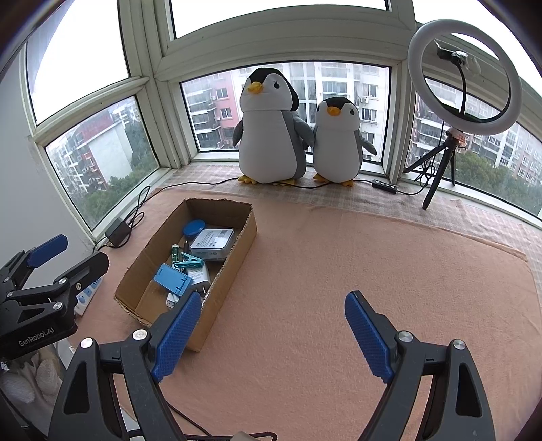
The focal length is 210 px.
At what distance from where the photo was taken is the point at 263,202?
0.49 metres

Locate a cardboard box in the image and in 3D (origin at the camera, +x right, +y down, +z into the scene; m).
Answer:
(244, 234), at (-0.045, -0.002, 0.341)

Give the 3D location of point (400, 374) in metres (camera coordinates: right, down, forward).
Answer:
(0.041, 0.044, 0.046)

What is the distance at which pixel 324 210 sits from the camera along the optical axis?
441 millimetres

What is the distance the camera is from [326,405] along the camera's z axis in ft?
0.63

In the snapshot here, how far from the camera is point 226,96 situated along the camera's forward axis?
537mm

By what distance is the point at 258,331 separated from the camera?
0.914 feet

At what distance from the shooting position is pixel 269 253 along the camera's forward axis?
14.82 inches

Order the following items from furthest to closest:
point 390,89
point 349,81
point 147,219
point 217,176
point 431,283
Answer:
point 217,176, point 147,219, point 349,81, point 390,89, point 431,283

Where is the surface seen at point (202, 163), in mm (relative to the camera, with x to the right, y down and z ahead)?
(-254, -264, 703)

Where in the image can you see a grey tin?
[212, 243]

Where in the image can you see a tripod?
(450, 144)

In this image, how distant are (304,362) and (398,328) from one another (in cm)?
14.8

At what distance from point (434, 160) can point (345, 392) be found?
53.4cm

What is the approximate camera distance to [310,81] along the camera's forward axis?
1.404 feet

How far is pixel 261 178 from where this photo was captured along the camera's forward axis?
1.718ft

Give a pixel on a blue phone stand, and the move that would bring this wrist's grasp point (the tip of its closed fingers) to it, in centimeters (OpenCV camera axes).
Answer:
(173, 278), offset (-16.6, 3.5, 18.9)

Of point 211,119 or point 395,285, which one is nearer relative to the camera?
point 395,285

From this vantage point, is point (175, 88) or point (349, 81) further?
point (175, 88)

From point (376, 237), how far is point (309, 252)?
0.458 ft

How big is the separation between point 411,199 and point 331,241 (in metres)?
0.27
